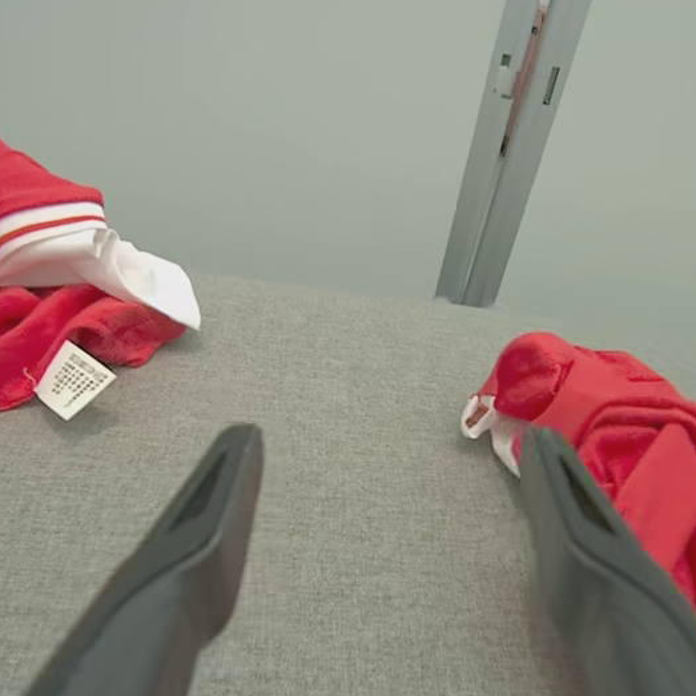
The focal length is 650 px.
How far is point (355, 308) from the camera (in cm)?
41.5
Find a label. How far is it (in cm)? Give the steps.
Pixel: (72, 382)
Edge pixels: (49, 407), (92, 357)
Apparent size = sqrt((92 - 49)^2 + (407 - 357)^2) = 66 px
Real size ≈ 2.6 cm
Depth = focal length * real size / apparent size = 650 * 2.6 / 66 = 25.6 cm
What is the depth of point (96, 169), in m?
0.669
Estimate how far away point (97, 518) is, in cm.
23.0
